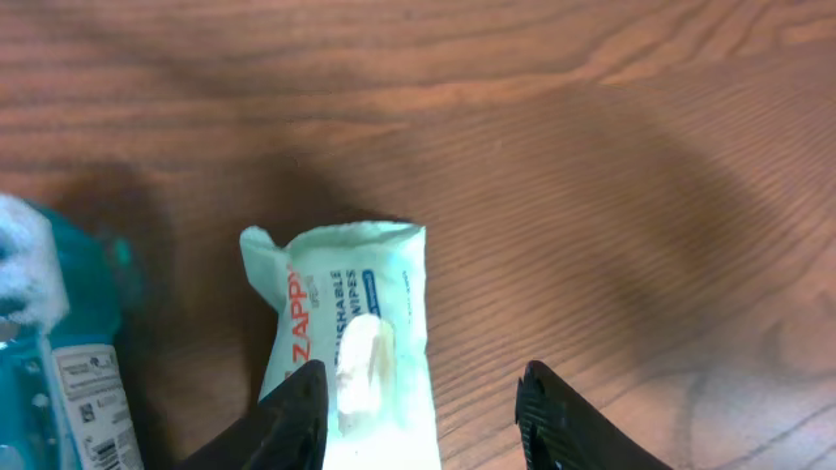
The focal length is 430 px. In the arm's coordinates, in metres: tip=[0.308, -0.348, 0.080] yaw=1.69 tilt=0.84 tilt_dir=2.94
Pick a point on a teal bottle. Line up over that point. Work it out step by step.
Teal bottle: at (72, 379)
Going straight down, the gripper lands at: (372, 383)
Error right in the picture ~ -0.076 m
Error up in the picture ~ 0.000 m
Picture right, in the arm's axes = (cos(yaw), sin(yaw)) = (cos(1.69), sin(1.69)) = (-0.119, 0.993)
Picture up, in the arm's axes = (-sin(yaw), cos(yaw)) = (-0.993, -0.119)
Move = error right * picture right + error up * picture up = -0.076 * (-0.119, 0.993) + 0.000 * (-0.993, -0.119) = (0.009, -0.075) m
New position = tip + move = (0.308, -0.348) + (0.009, -0.075) = (0.317, -0.423) m
Distance to move = sqrt(0.009**2 + (-0.075)**2) = 0.076 m
Lined up before moving (within 0.02 m)? 0.076 >= 0.02, so no
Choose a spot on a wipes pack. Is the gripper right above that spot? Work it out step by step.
Wipes pack: at (349, 307)
Going straight down, the gripper lands at: (372, 383)
Error right in the picture ~ -0.008 m
Error up in the picture ~ 0.024 m
Picture right, in the arm's axes = (cos(yaw), sin(yaw)) = (cos(1.69), sin(1.69)) = (-0.119, 0.993)
Picture up, in the arm's axes = (-sin(yaw), cos(yaw)) = (-0.993, -0.119)
Move = error right * picture right + error up * picture up = -0.008 * (-0.119, 0.993) + 0.024 * (-0.993, -0.119) = (-0.023, -0.011) m
New position = tip + move = (0.308, -0.348) + (-0.023, -0.011) = (0.285, -0.359) m
Distance to move = sqrt((-0.023)**2 + (-0.011)**2) = 0.025 m
Lined up (within 0.02 m)? 0.025 >= 0.02, so no
